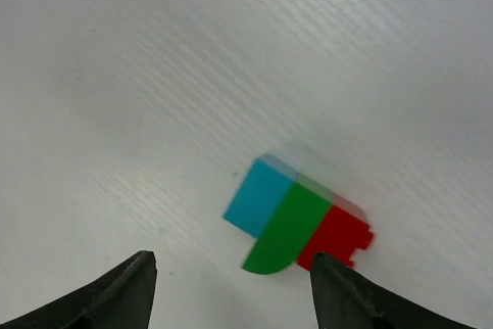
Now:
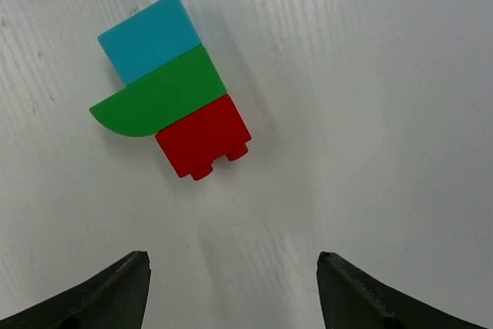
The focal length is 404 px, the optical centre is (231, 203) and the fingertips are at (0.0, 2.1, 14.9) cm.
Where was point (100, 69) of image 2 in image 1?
[235, 236]
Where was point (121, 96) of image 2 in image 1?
[258, 247]
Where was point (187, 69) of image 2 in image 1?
[294, 204]
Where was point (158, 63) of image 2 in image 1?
[272, 211]
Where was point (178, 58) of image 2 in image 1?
[283, 200]
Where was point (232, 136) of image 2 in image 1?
[354, 231]
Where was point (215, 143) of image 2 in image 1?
[344, 245]
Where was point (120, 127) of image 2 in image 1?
[269, 268]
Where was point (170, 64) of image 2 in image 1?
[281, 207]
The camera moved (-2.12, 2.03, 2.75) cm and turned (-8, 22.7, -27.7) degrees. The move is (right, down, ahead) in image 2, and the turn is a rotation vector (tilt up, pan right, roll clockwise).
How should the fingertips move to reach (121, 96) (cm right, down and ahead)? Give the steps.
Same point in image 1: (258, 247)
Lens distortion: small
With the camera's turn undone = (258, 247) rotated by (8, -22.7, 27.7) degrees = (88, 161)
Shift in y = 161 - 96 = 65 px
Pixels from centre = 161 - 203 = -42 px
Depth = (focal length * move down - pixels from centre * move ahead) / shift = (404 * 2.03 - (-42) * 2.75) / 65 = (820.12 - (-115.5)) / 65 = 935.62 / 65 = 14.4 cm
Right of the camera = (x - centre x) * depth / focal length = (121 - 231) * 14.4 / 404 = -3.9 cm
Down from the camera = (y - centre y) * depth / focal length = (96 - 203) * 14.4 / 404 = -3.8 cm
Offset = (right, down, depth) - fingertips = (-3.9, -3.8, 14.4) - (0.0, 2.1, 14.9) = (-3.9, -5.9, -0.5) cm
Would closing now pinch that exact spot? no
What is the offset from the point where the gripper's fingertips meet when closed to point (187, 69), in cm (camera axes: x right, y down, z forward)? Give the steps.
Same point in image 1: (294, 204)
Lens distortion: small
With the camera's turn undone = (294, 204) rotated by (8, -22.7, 27.7) degrees = (144, 139)
Shift in y = 139 - 69 = 70 px
Pixels from centre = 139 - 203 = -64 px
Depth = (focal length * move down - pixels from centre * move ahead) / shift = (404 * 2.03 - (-64) * 2.75) / 70 = (820.12 - (-176)) / 70 = 996.12 / 70 = 14.2 cm
Right of the camera = (x - centre x) * depth / focal length = (187 - 231) * 14.2 / 404 = -1.5 cm
Down from the camera = (y - centre y) * depth / focal length = (69 - 203) * 14.2 / 404 = -4.7 cm
Offset = (right, down, depth) - fingertips = (-1.5, -4.7, 14.2) - (0.0, 2.1, 14.9) = (-1.5, -6.8, -0.7) cm
Would closing now pinch that exact spot? no
